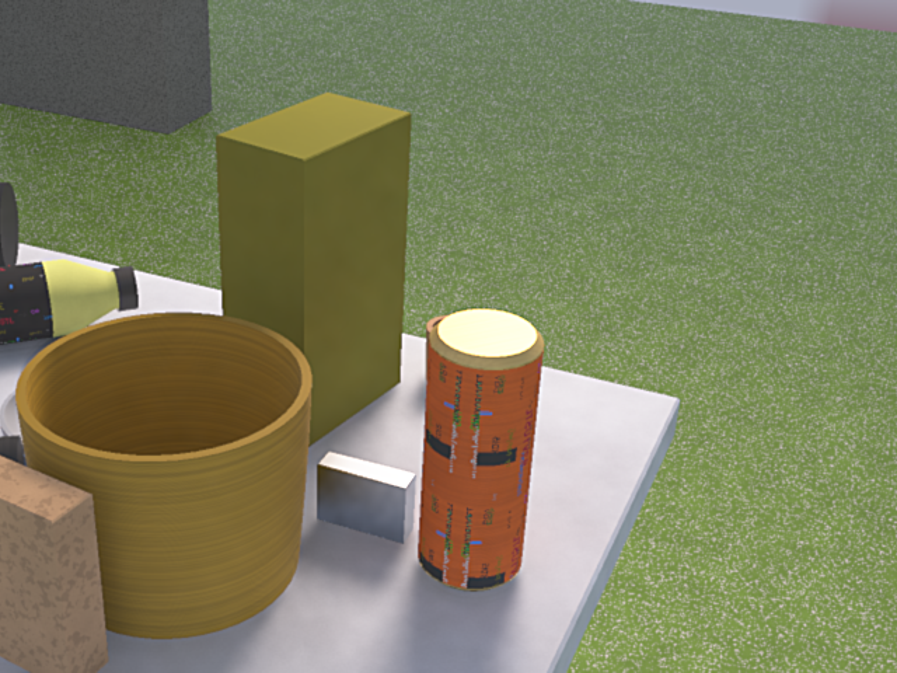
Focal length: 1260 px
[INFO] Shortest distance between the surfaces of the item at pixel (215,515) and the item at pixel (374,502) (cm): 1.2
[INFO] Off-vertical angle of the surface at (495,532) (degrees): 0
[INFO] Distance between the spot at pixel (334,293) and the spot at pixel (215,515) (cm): 18.8
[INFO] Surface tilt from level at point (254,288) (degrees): 90
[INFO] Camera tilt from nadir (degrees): 62
